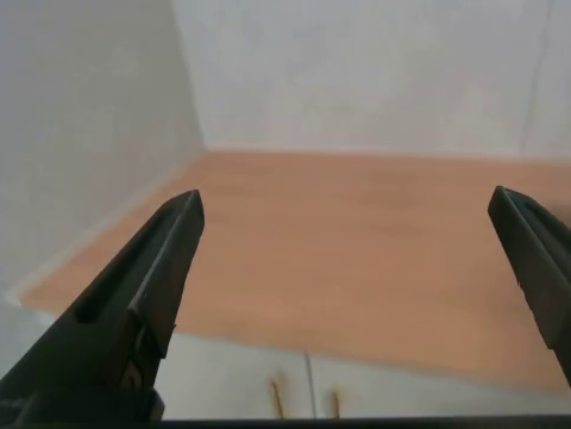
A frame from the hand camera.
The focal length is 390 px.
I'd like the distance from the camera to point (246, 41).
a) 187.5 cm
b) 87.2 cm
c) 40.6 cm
b)
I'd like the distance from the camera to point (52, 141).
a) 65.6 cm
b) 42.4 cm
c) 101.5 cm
a)
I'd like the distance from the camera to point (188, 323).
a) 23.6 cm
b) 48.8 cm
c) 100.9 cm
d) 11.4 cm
b)
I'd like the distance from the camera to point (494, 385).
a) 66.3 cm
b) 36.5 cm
b)
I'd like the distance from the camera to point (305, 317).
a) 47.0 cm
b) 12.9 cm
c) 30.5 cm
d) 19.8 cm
a)
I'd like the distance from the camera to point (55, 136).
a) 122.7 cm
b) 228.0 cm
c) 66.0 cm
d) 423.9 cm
c)
